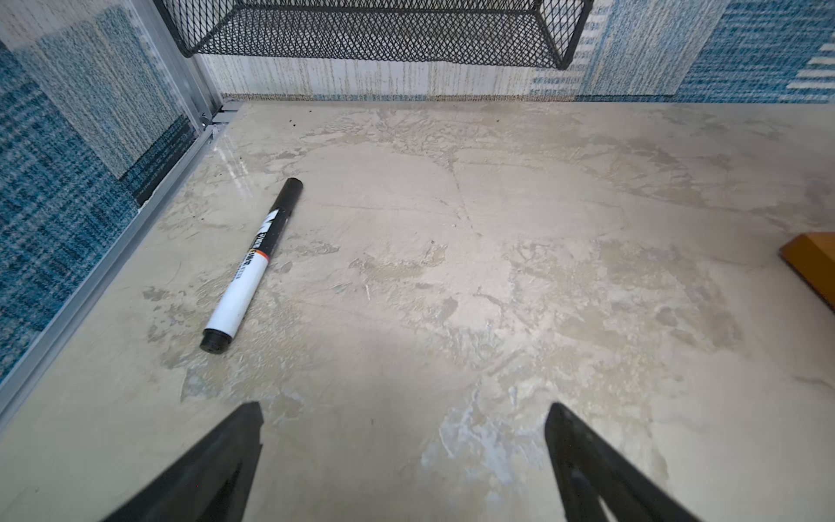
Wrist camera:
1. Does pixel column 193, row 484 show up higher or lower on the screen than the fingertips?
Lower.
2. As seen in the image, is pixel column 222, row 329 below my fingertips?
No.
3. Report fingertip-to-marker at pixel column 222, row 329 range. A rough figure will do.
About 5 in.
